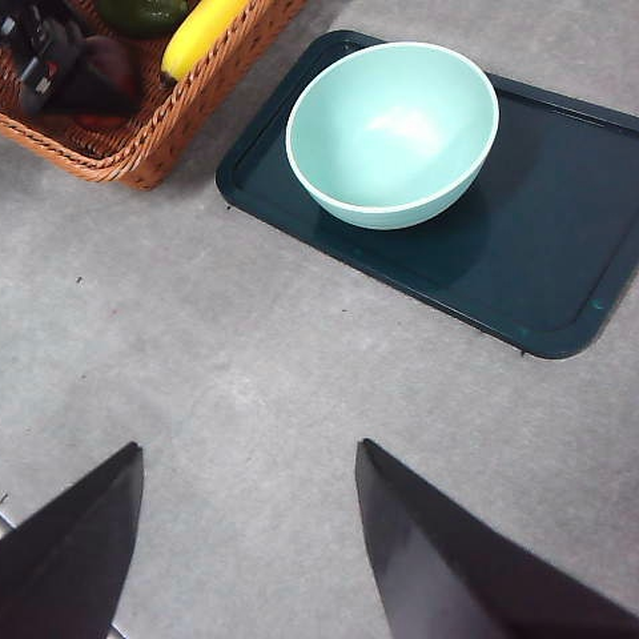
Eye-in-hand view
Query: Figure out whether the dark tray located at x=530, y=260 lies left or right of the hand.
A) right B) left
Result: A) right
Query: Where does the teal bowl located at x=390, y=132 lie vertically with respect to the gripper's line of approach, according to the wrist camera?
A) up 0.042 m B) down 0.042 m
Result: A) up 0.042 m
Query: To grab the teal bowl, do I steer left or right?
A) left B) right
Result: B) right
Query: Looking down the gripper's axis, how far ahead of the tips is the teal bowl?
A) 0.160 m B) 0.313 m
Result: B) 0.313 m
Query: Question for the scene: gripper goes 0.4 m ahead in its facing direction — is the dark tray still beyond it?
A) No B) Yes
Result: A) No
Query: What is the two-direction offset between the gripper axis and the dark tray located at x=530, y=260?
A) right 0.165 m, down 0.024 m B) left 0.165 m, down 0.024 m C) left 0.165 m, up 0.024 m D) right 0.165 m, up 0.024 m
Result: A) right 0.165 m, down 0.024 m
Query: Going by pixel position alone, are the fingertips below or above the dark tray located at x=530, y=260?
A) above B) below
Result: B) below
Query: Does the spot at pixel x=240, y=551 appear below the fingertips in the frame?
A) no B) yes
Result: B) yes
